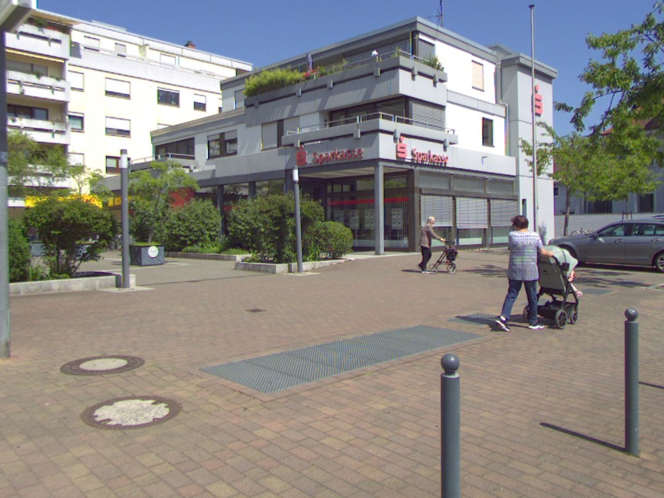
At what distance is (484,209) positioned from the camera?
2627 centimetres

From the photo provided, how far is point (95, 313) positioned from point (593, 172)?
19.2m

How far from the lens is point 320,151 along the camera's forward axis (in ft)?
74.3

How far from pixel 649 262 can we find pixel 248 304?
12.5 m

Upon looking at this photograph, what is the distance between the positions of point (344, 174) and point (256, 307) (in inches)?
642

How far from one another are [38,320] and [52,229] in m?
4.99

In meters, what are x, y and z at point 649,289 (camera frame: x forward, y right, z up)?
(12.09, 6.57, -0.80)

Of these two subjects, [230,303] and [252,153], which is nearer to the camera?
[230,303]

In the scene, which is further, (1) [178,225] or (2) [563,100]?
(1) [178,225]

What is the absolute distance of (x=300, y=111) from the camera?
85.6 feet

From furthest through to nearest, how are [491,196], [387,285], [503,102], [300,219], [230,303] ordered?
[503,102]
[491,196]
[300,219]
[387,285]
[230,303]

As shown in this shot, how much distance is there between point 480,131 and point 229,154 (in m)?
13.1

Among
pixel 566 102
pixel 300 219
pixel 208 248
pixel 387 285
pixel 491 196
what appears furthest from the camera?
pixel 491 196

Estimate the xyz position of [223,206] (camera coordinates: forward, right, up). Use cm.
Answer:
(2747, -538, 202)

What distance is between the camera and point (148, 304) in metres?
9.39

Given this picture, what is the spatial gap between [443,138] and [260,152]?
810 cm

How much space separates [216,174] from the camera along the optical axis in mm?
27455

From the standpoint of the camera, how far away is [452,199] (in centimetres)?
2425

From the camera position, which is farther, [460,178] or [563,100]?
[460,178]

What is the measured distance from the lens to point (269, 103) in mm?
27586

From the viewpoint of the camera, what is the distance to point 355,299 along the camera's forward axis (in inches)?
403

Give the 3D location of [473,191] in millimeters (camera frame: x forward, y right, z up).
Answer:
(25471, 6346, 2513)

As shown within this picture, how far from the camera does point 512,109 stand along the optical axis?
94.8ft
